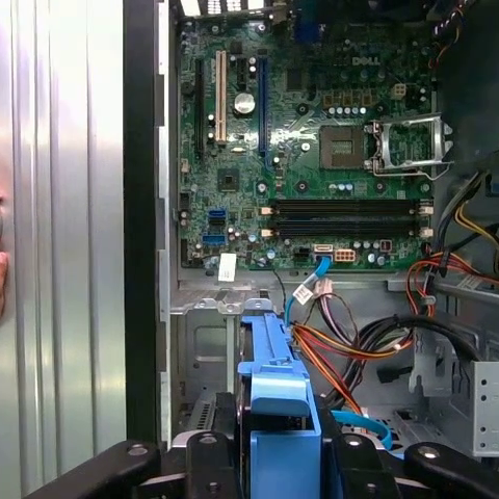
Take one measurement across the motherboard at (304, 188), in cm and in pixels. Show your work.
Actual size ~ 21.9 cm
Edges: (303, 268), (307, 43)
Apparent size = sqrt((307 - 303)**2 + (268 - 43)**2) = 225 px
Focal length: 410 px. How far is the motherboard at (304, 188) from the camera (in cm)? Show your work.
Distance = focal length * actual size / apparent size = 410 * 21.9 / 225 = 39.9 cm
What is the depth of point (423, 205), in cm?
38.5
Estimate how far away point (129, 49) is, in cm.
24.6
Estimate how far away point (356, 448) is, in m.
0.105
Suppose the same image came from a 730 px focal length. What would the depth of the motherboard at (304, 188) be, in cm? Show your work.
Distance = focal length * actual size / apparent size = 730 * 21.9 / 225 = 71.1 cm
